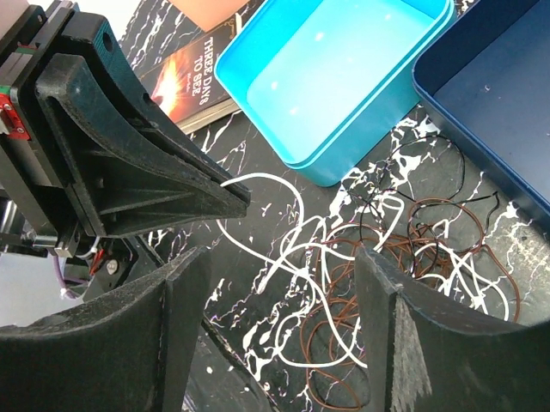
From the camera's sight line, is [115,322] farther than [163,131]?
No

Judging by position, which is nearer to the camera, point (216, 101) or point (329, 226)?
point (329, 226)

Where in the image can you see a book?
[192, 64]

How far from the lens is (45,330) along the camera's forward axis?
0.07 m

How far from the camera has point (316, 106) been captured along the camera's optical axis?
38.5 cm

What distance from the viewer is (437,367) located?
6.5 centimetres

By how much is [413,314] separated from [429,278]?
0.726 ft

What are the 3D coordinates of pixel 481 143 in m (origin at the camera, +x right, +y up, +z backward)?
(0.131, 0.040, -0.227)

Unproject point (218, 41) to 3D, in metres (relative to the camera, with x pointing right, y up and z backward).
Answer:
(-0.073, 0.217, -0.497)

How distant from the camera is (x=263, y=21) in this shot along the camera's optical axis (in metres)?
0.40

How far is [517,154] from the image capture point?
0.862 ft

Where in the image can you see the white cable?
[262,175]

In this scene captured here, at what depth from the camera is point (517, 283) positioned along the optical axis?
9.61 inches

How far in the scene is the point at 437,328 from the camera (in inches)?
2.56

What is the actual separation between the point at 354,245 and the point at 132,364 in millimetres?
259

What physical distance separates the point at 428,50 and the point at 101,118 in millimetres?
227

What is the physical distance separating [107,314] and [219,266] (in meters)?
0.33

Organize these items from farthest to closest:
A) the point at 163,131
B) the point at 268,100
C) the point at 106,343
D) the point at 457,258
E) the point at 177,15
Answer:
the point at 177,15, the point at 268,100, the point at 457,258, the point at 163,131, the point at 106,343

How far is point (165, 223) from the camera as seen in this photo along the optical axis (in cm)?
21.5
